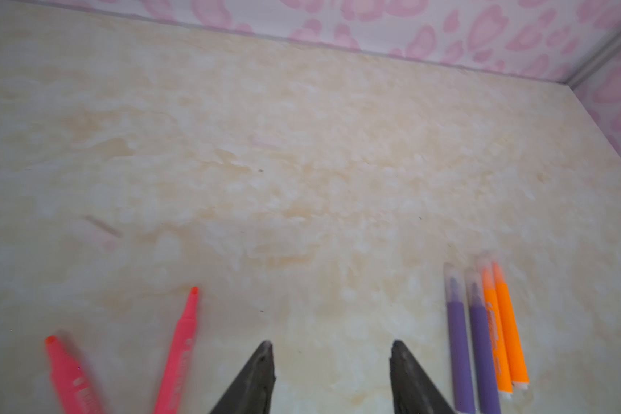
How far laterally do the gripper fingers have to travel to be aligned with the purple pen at (461, 375)? Give it in inches. Reply in plain English.
Answer:
To line the gripper up with the purple pen at (461, 375), it needs to move 5.1 in to the right.
How far laterally do the gripper fingers have to travel to be aligned with the pink pen at (82, 408)? Give it in inches. Reply in plain English.
Answer:
To line the gripper up with the pink pen at (82, 408), it needs to move 6.8 in to the left.
How much should the hand move up or down, in its own frame, to line up with the pink pen at (82, 408)? Give it in inches. Reply in plain English.
Answer:
Seen from the wrist camera, the pink pen at (82, 408) sits off the gripper axis vertically, at 4.0 in down.
In the tool frame, what's the up/down move from the current aim to the purple pen at (461, 375)? Give it in inches. Reply in plain English.
Answer:
For the arm to point straight at the purple pen at (461, 375), its up/down shift in the gripper's own frame is 5.8 in down.
